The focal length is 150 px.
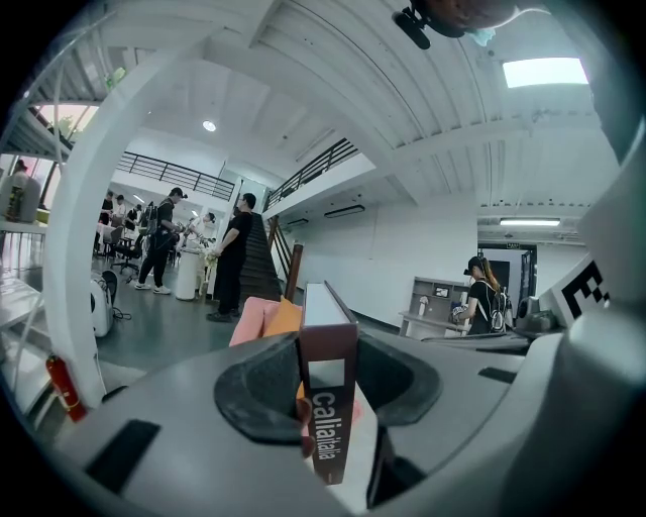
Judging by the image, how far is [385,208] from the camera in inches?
124.65

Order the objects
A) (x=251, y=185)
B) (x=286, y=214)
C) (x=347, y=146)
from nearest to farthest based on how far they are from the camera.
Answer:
(x=347, y=146) → (x=286, y=214) → (x=251, y=185)

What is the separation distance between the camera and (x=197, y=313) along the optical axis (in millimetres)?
1533

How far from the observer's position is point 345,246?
3.841m

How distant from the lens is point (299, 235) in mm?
5628

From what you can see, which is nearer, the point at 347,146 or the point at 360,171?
the point at 360,171

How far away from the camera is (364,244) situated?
3.405 m

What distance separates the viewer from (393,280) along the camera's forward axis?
274.9 centimetres

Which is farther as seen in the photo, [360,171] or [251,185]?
[251,185]

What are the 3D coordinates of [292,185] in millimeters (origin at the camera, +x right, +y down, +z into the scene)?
(-991, -2234, 4448)

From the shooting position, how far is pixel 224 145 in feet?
14.980

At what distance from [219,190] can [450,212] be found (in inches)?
283.36

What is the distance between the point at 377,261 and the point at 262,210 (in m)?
5.339

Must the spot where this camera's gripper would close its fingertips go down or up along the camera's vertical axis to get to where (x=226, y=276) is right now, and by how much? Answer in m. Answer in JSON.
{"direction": "down", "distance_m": 0.185}

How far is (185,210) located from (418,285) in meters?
7.289

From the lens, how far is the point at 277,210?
15.213ft

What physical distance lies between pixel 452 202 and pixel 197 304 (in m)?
4.385

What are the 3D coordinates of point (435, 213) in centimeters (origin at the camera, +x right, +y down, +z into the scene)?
(200.8, -78.0, 233.8)

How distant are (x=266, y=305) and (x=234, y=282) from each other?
1.068m

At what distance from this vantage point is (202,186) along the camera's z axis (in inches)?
179.53

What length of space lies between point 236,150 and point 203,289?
561.3cm

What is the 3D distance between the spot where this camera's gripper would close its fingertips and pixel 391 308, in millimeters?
2984

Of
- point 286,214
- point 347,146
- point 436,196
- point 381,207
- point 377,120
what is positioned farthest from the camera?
point 286,214

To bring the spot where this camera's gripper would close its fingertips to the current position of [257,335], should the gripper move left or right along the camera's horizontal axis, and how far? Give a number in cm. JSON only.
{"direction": "left", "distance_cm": 40.5}

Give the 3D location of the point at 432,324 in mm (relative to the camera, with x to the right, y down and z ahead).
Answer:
(1538, 965, 1793)

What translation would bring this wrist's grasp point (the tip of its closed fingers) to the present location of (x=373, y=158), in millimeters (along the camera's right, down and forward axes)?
(629, -1316, 1588)

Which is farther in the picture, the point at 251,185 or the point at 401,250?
the point at 251,185
